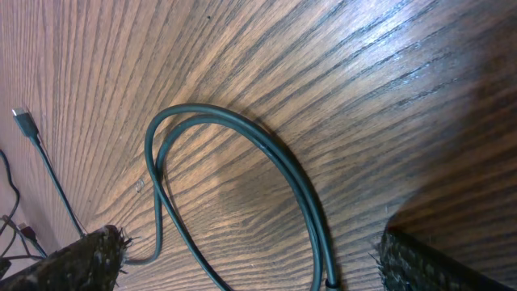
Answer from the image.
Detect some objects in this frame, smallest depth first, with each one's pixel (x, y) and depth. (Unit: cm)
black cable: [304, 192]; 10.7 cm
black cable: [157, 203]; 18.1 cm
black USB cable: [27, 124]; 26.9 cm
black cable: [35, 141]; 28.4 cm

